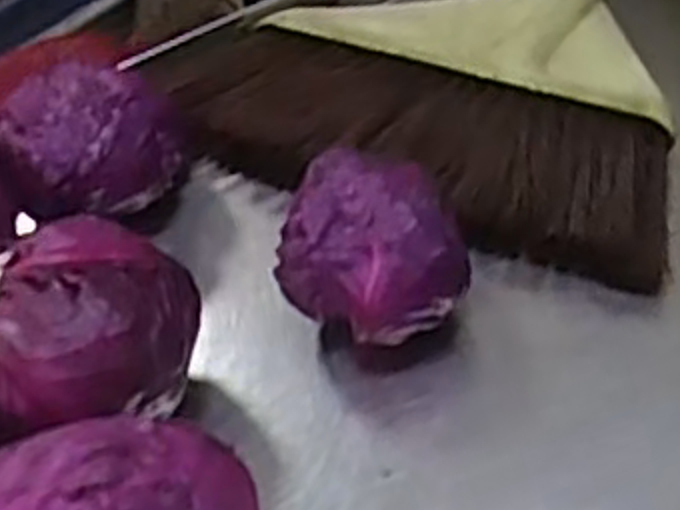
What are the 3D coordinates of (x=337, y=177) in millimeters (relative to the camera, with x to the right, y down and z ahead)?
(-1, -38, 567)

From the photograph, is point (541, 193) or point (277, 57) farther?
point (277, 57)

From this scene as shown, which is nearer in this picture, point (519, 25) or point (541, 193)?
point (541, 193)

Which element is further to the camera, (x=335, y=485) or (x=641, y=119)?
(x=641, y=119)

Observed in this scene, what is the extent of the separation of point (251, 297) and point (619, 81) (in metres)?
0.241

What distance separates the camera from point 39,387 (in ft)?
1.655

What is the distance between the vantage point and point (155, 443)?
45.3cm

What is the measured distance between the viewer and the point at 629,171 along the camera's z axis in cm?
61.5

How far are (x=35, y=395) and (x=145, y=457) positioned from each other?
8.6 cm

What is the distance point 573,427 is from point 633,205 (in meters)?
0.125

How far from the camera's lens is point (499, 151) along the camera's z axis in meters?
0.636

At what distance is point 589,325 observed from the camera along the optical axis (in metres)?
0.595

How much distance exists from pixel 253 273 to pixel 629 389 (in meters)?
0.212

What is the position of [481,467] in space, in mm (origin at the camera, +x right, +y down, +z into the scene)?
(66, 100, 546)

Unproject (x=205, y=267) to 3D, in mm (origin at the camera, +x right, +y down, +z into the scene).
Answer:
(-74, 7, 650)

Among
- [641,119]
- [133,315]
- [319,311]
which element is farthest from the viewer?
[641,119]

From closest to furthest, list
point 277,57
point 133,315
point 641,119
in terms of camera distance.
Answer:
point 133,315 → point 641,119 → point 277,57

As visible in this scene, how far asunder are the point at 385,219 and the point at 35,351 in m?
0.167

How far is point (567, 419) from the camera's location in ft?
1.820

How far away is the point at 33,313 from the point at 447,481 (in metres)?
0.201

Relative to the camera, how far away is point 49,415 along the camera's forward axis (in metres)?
0.507

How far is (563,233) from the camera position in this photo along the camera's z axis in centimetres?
59.6

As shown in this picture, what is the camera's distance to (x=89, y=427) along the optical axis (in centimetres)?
45.5
